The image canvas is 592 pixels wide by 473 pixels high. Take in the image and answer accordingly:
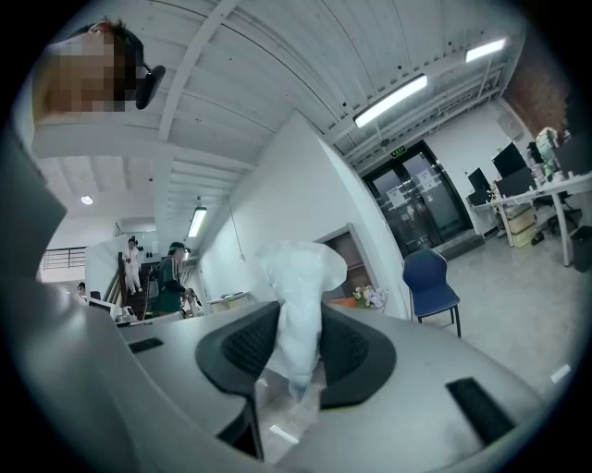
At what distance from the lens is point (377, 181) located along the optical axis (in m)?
3.144

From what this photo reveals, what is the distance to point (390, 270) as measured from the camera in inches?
42.74

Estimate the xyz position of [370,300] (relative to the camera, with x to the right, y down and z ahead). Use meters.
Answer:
(0.464, 0.438, 0.771)

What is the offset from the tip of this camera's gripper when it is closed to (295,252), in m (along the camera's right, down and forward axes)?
(0.005, -0.037, 0.002)

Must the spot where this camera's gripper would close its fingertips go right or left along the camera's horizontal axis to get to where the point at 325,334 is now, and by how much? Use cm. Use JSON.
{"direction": "right", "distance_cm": 2.7}

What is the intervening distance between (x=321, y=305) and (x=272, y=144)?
2019 mm

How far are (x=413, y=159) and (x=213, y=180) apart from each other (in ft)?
14.055

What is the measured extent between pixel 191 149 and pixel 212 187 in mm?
1018

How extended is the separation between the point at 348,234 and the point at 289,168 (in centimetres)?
96.7

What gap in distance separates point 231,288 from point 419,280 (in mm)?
3096

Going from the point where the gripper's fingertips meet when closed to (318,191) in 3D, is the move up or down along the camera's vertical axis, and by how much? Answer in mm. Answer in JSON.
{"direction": "up", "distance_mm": 438}

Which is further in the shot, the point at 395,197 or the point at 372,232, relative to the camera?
the point at 395,197

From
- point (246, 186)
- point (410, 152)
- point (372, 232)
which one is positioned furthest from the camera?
point (410, 152)

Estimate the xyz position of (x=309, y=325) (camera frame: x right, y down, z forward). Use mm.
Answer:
(8, 67, 88)

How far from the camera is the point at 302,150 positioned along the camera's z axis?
1353 mm

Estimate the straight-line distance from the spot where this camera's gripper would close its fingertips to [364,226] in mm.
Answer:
1070

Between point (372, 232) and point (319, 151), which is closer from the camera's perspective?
point (372, 232)

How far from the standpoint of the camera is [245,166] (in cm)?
179.7

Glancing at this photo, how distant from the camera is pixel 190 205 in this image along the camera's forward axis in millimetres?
2255

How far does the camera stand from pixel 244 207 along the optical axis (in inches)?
82.77

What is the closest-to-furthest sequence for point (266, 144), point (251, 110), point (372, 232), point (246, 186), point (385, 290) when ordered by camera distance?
point (385, 290)
point (372, 232)
point (251, 110)
point (266, 144)
point (246, 186)

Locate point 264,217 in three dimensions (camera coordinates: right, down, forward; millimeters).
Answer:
(-447, -196, 1795)

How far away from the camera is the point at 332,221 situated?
1199 mm

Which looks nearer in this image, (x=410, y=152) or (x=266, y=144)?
(x=266, y=144)

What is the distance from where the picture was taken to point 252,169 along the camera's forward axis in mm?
1901

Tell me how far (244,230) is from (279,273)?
2.184 meters

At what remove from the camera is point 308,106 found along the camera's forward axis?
138.6 centimetres
